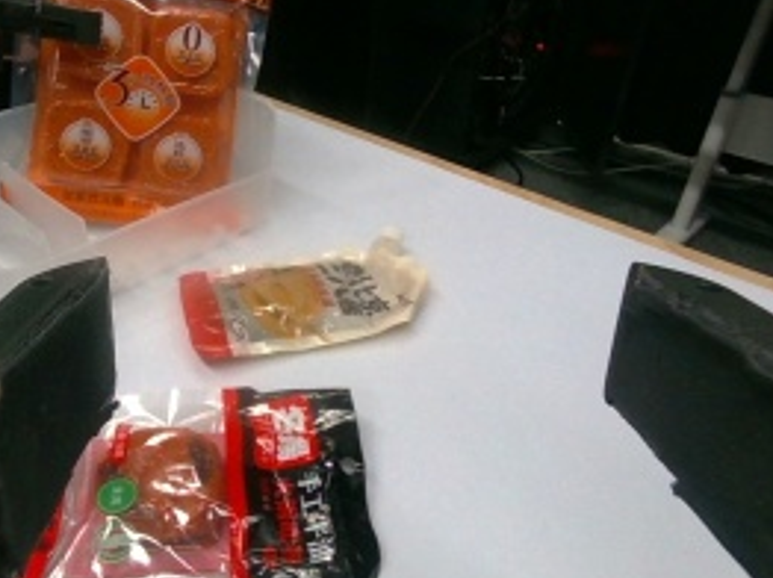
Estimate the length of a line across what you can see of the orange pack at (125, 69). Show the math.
Real size: about 15.9 cm
Endpoints: (39, 69), (255, 69)
Apparent size = 255 - 39 = 216 px
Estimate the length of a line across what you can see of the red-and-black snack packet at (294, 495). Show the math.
Real size: about 6.1 cm
Endpoints: (230, 498), (363, 492)
Apparent size = sqrt((363 - 230)^2 + (498 - 492)^2) = 133 px
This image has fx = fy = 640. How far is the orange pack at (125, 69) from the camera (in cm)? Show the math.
Distance from the camera = focal length * real size / apparent size = 640 * 15.9 / 216 = 47.1 cm
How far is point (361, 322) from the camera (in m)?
0.397
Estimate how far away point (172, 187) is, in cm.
49.4
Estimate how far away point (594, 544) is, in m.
0.283
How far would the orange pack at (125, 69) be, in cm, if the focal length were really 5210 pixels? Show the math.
Distance from the camera = focal length * real size / apparent size = 5210 * 15.9 / 216 = 383.5 cm
